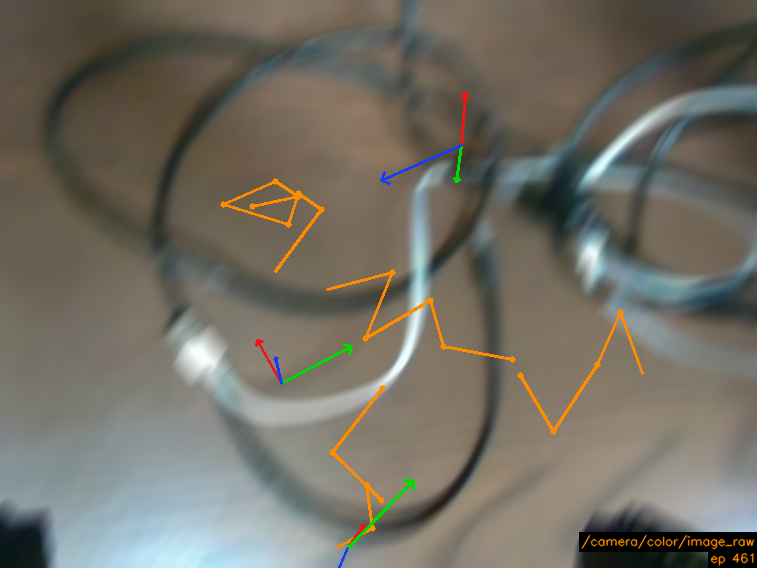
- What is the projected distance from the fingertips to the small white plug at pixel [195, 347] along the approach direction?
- 0.190 metres.
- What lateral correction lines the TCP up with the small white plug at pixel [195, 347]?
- About 0.058 metres to the left.
